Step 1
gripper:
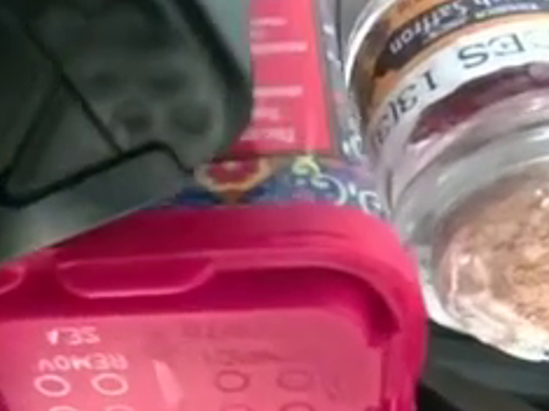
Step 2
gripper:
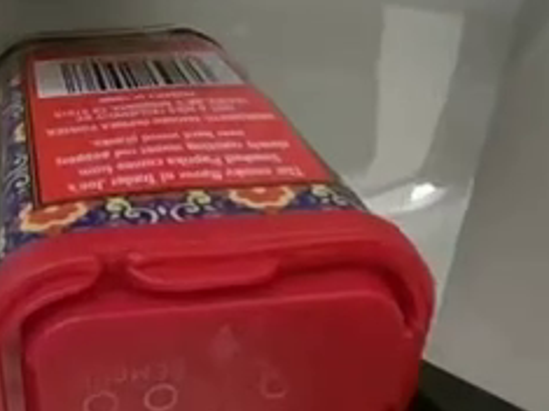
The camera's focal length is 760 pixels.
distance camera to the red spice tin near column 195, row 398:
8 centimeters.
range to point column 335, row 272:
8 centimeters.
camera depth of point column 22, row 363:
7 centimeters.
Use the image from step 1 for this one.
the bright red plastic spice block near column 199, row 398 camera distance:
8 centimeters.
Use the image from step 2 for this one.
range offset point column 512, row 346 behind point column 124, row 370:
10 centimeters.
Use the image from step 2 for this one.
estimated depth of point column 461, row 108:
19 centimeters.
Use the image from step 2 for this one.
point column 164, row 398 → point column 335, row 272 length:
2 centimeters.
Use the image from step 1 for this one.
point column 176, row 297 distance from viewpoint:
7 centimeters.
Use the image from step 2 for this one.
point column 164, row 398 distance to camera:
8 centimeters.
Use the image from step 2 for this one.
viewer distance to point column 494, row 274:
19 centimeters.
